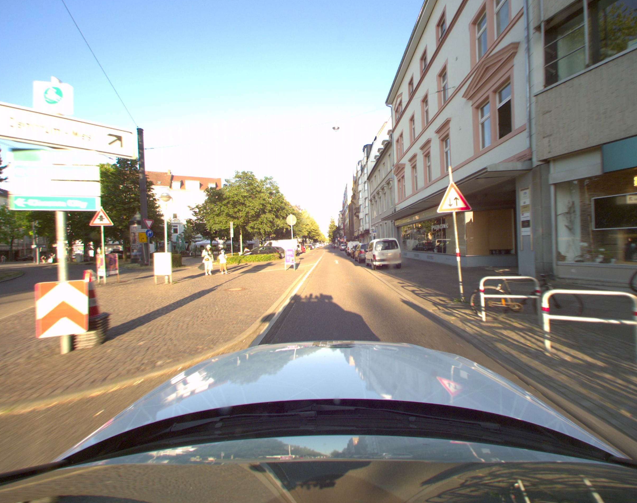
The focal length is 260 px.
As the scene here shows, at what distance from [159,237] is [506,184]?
34732 mm

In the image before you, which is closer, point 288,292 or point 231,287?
point 288,292

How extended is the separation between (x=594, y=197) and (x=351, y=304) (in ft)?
26.2

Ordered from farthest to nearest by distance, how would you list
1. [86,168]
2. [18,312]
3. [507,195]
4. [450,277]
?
[507,195] → [450,277] → [18,312] → [86,168]

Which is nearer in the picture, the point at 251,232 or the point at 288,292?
the point at 288,292

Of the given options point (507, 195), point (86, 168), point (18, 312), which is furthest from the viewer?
point (507, 195)

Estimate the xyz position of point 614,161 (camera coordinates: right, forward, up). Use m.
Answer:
(7.19, 5.84, 2.15)

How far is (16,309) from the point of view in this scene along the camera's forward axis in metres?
7.29

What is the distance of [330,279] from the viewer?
11.2 metres

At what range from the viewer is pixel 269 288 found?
29.6 ft

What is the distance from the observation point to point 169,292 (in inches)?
344

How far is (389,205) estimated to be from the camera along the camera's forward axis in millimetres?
28119

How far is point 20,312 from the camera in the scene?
6.65 meters

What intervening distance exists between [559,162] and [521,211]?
1.90m

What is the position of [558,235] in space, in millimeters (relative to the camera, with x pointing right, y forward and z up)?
(7324, 7461, 479)

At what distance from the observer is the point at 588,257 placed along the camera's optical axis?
23.2ft

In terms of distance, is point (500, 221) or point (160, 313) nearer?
point (160, 313)

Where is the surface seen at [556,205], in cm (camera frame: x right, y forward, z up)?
(713, 732, 135)

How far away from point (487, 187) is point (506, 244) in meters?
3.29

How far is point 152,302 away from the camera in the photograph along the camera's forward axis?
7.34m

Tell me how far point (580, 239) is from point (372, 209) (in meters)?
32.9

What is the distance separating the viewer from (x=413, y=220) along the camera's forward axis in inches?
765

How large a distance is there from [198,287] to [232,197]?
16674 millimetres
